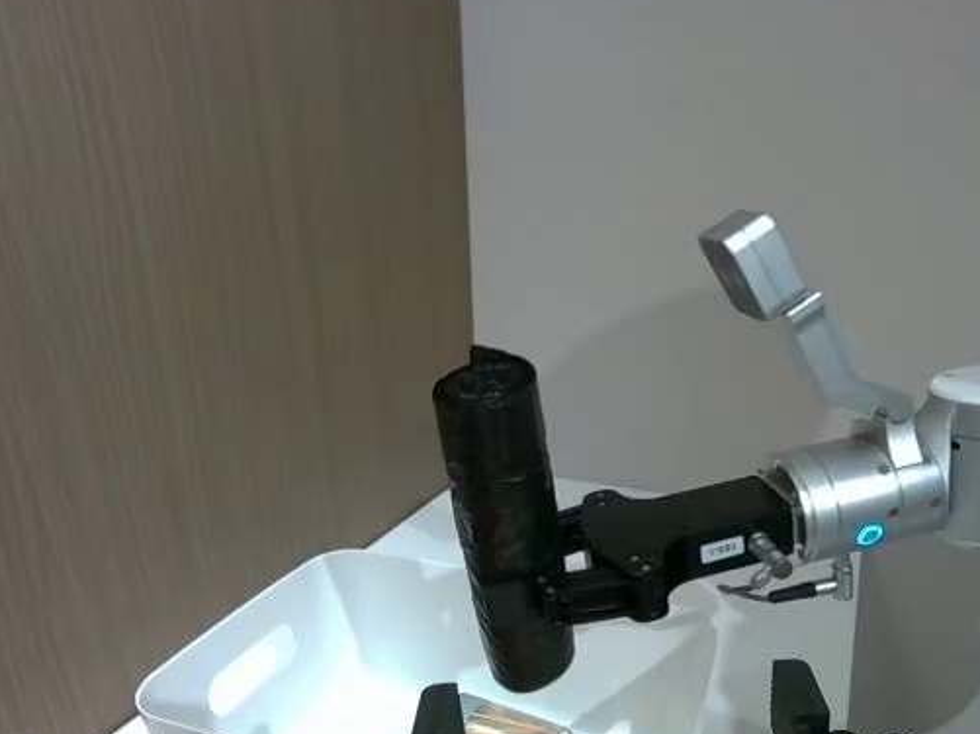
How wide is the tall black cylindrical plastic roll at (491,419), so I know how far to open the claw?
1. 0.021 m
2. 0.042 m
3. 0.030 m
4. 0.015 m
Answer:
2.
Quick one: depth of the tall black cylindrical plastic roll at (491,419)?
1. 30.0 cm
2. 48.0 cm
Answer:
1.
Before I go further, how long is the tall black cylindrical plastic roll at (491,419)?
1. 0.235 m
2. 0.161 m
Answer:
2.
